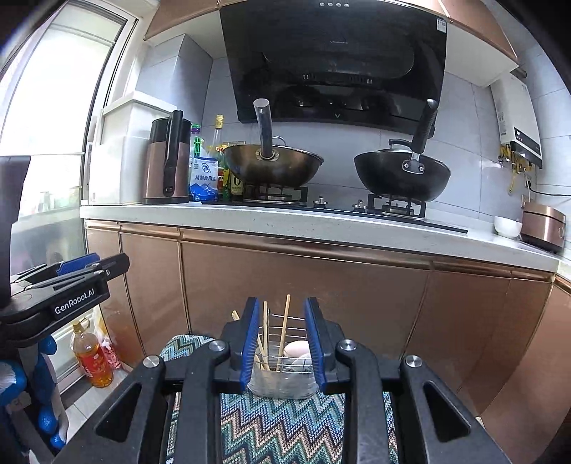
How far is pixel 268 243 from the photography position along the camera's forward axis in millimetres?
435

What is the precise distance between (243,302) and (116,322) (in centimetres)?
62.9

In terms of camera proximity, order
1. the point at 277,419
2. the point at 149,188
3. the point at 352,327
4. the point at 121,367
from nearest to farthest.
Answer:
the point at 277,419
the point at 352,327
the point at 149,188
the point at 121,367

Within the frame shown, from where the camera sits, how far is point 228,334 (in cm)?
8.6

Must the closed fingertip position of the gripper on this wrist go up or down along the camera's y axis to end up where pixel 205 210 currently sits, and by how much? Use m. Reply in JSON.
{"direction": "up", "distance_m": 0.118}

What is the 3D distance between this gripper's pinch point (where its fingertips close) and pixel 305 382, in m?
0.297

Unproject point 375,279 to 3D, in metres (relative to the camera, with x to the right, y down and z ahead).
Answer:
(0.186, 0.062, 0.408)

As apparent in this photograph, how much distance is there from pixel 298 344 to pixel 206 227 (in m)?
0.307

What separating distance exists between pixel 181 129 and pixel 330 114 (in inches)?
24.08

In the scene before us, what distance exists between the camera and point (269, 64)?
628 millimetres

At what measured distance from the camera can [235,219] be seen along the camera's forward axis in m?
0.434

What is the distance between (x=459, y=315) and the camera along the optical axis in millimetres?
384

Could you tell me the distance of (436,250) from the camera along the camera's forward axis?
0.358m

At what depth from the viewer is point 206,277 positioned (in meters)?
0.491

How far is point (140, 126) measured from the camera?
506mm

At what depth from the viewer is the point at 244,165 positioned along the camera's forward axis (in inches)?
24.07

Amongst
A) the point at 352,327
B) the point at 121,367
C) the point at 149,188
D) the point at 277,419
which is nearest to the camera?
the point at 277,419

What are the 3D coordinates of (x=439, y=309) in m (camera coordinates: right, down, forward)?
(0.357, 0.138, 0.392)

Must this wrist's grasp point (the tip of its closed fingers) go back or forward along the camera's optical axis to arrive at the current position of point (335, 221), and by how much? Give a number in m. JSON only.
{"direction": "forward", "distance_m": 0.264}

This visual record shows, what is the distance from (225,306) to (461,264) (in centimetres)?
55.3

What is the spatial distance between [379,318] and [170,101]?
3.504ft

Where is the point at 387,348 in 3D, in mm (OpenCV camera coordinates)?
(251, 238, 442)

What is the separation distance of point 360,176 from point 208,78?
0.987 m

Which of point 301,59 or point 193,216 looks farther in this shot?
point 301,59

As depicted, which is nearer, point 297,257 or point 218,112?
point 297,257

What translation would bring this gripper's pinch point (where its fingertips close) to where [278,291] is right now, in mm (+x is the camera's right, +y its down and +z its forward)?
(-8, 53, 330)

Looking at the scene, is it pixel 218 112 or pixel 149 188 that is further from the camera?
pixel 218 112
